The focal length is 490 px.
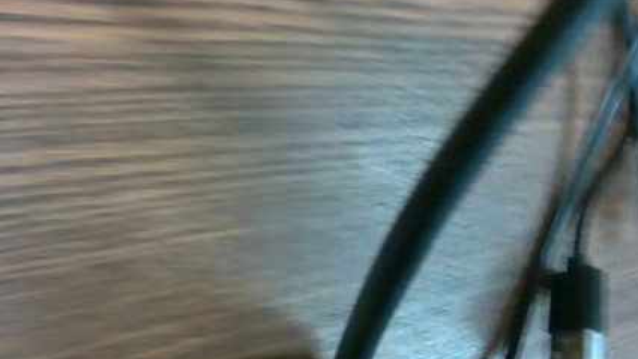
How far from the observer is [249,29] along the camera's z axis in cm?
9.0

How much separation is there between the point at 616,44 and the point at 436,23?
68 millimetres

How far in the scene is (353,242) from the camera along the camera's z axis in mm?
101

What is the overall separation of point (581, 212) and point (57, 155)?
130 mm

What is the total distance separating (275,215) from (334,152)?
0.057ft

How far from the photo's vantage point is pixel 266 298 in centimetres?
9.2

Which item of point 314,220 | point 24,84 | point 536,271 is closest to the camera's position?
point 24,84

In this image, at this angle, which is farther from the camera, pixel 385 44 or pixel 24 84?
pixel 385 44

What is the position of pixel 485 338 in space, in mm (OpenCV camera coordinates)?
(43, 41, 120)

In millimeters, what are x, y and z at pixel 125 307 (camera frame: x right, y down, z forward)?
(-32, 21, 81)

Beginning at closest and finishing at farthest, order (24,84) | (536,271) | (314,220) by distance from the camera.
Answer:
1. (24,84)
2. (314,220)
3. (536,271)

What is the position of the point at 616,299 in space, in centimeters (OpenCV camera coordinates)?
(9.3, 3.8, 14.6)

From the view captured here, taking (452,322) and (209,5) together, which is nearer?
(209,5)

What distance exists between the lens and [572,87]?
0.132 meters

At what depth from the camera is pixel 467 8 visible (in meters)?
0.113

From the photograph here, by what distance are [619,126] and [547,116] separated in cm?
3.3

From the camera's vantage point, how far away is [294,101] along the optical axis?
9.4 centimetres

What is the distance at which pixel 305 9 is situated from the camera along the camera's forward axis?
95 mm

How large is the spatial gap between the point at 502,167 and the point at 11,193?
10.3cm

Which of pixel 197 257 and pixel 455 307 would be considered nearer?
pixel 197 257

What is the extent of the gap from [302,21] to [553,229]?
0.087 metres

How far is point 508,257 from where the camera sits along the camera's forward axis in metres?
0.123

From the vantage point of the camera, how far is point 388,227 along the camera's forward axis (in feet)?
0.344
